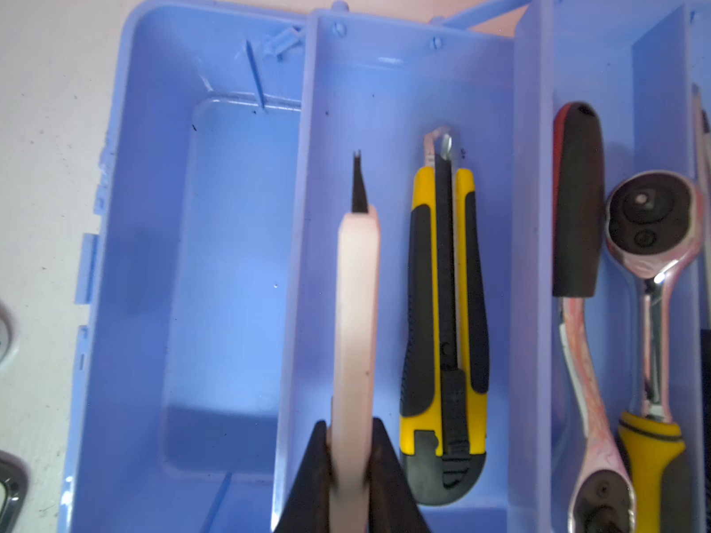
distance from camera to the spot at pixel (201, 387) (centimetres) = 20.2
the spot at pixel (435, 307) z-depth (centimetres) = 13.7
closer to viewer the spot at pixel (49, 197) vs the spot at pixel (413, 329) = spot at pixel (413, 329)
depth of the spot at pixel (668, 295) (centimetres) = 11.0
